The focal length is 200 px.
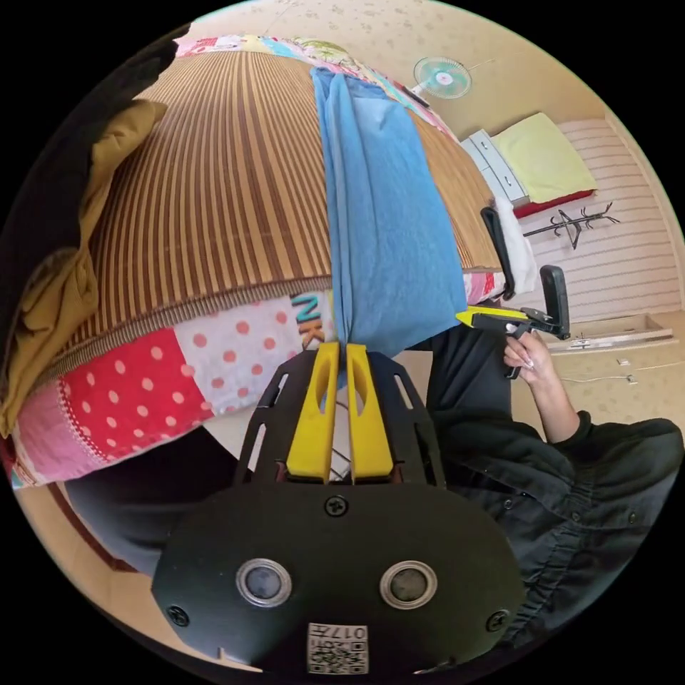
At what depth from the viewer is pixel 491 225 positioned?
30.96 inches

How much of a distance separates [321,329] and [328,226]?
14.8cm

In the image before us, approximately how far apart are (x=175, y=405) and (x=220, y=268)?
16.1 cm

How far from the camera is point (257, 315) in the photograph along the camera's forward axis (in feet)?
0.672

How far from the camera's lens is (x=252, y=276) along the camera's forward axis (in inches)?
7.54

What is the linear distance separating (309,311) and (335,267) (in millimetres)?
68

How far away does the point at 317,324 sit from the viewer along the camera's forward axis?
251 millimetres

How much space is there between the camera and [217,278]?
0.565 feet

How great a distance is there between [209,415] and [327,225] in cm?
29.8

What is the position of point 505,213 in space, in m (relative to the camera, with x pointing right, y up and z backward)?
(0.830, 0.716, -0.697)

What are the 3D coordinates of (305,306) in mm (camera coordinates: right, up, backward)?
(-50, 54, -237)

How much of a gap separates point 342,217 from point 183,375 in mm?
285

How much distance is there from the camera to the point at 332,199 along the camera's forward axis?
0.247 metres

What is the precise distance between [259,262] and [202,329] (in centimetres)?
9.4

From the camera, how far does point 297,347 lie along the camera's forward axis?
242 millimetres

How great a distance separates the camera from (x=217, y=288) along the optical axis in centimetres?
17.1

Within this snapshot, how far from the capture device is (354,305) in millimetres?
269

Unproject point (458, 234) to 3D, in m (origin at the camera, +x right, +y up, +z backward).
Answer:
(0.371, 0.386, -0.540)
